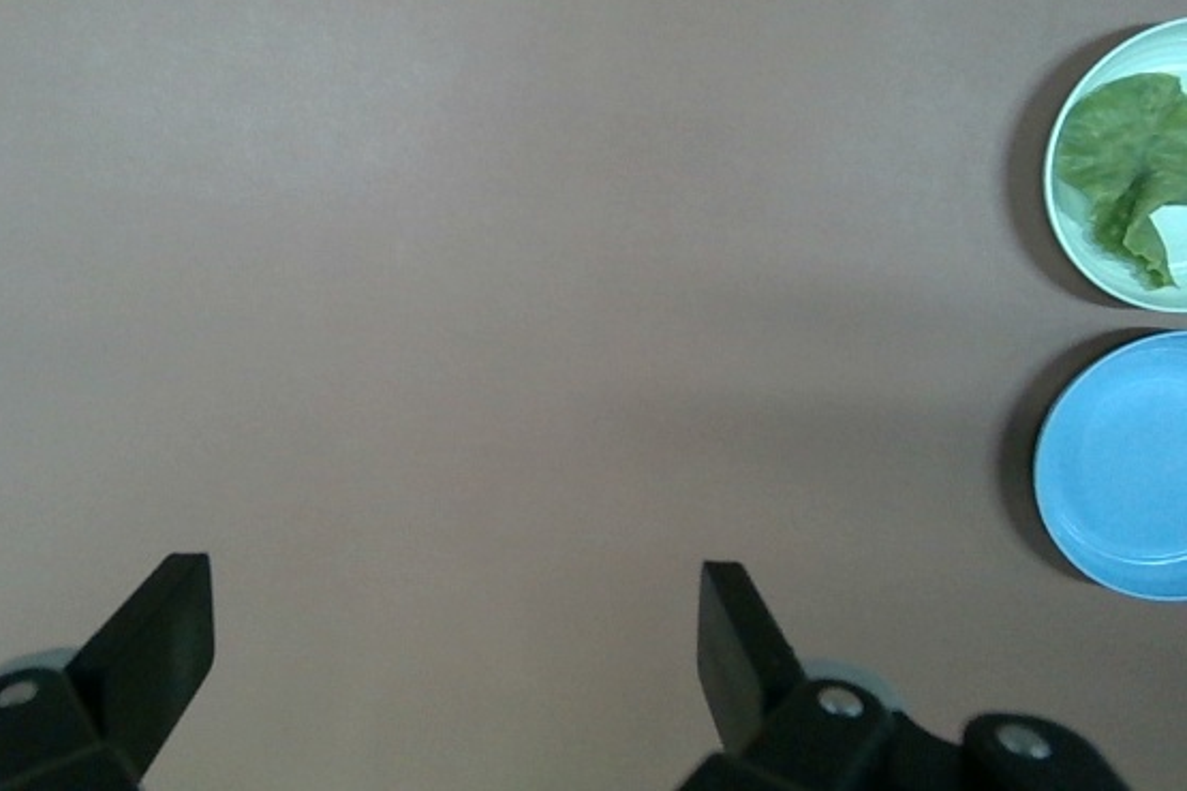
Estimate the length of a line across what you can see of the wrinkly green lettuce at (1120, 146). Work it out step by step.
True span ≈ 12.3 cm
Opposite edges: (1120, 80), (1120, 257)
Span in pixels = 257 - 80 = 177 px
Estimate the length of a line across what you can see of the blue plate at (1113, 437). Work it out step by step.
True span ≈ 17.4 cm
Opposite edges: (1111, 353), (1111, 586)
Span in pixels = 586 - 353 = 233 px
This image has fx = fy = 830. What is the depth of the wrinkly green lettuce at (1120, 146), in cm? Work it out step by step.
Distance from the camera = focal length * true span / span in pixels = 830 * 12.3 / 177 = 57.7 cm
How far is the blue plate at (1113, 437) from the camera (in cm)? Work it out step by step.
Distance from the camera = focal length * true span / span in pixels = 830 * 17.4 / 233 = 62.0 cm
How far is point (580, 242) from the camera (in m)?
0.604
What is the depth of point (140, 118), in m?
0.608
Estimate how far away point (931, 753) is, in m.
0.102
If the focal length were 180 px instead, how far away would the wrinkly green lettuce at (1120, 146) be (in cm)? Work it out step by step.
Distance from the camera = focal length * true span / span in pixels = 180 * 12.3 / 177 = 12.5 cm
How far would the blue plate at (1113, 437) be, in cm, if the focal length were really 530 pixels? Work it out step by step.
Distance from the camera = focal length * true span / span in pixels = 530 * 17.4 / 233 = 39.6 cm
